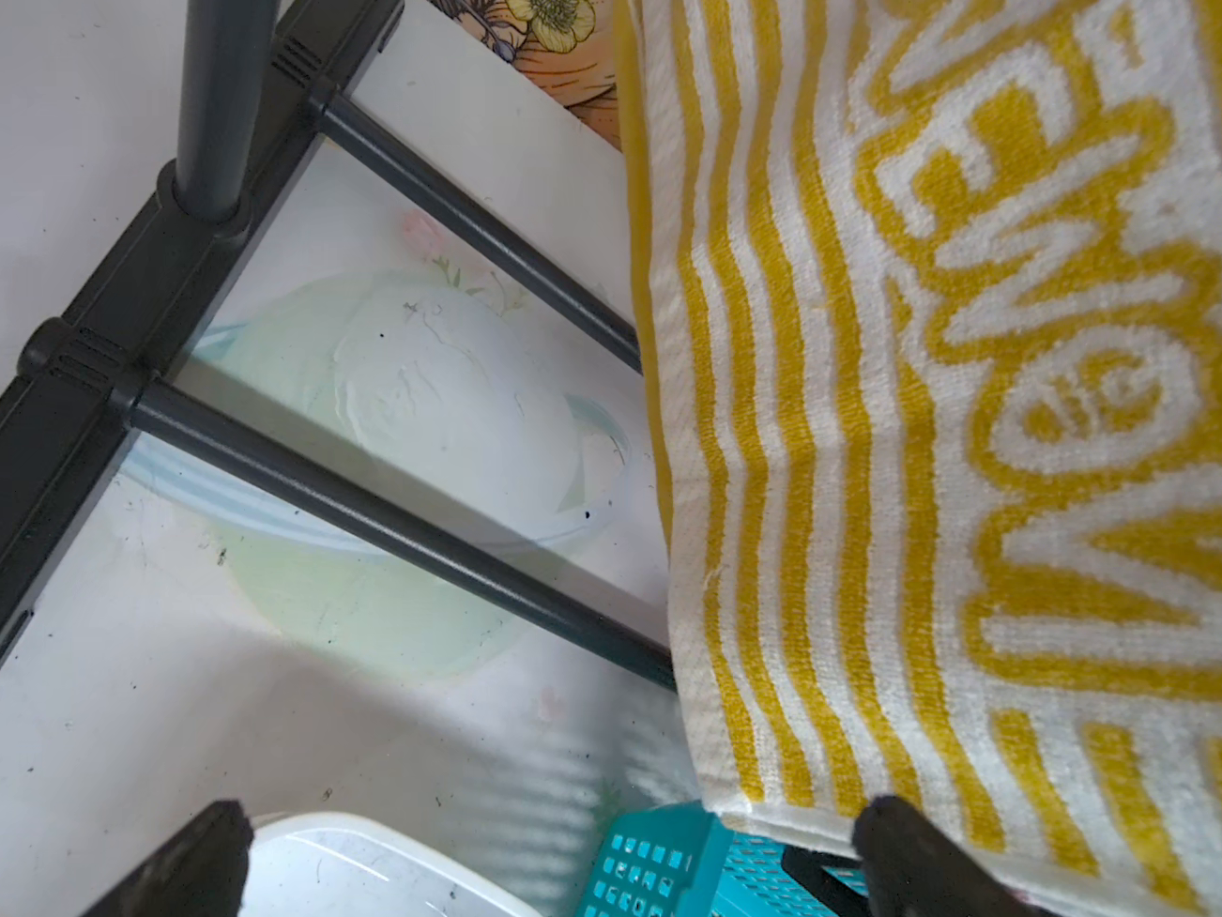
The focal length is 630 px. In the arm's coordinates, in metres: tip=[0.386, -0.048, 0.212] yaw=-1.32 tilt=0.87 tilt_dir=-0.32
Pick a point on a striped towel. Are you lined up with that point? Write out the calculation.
Striped towel: at (1061, 204)
Going straight down, the gripper lands at: (298, 710)
Error right in the image ≈ 0.102 m
Error up in the image ≈ 0.114 m
Image right, in the arm's axes = (cos(yaw), sin(yaw)) = (cos(-1.32), sin(-1.32)) = (0.248, -0.969)
Image up, in the arm's axes = (-sin(yaw), cos(yaw)) = (0.969, 0.248)
Move = error right × image right + error up × image up = 0.102 × (0.248, -0.969) + 0.114 × (0.969, 0.248) = (0.136, -0.071) m
Goal = tip + move = (0.386, -0.048) + (0.136, -0.071) = (0.522, -0.119) m
Distance to move = √(0.136² + (-0.071)²) = 0.153 m
Lined up (within 0.02 m)? 0.153 ≥ 0.02, so no
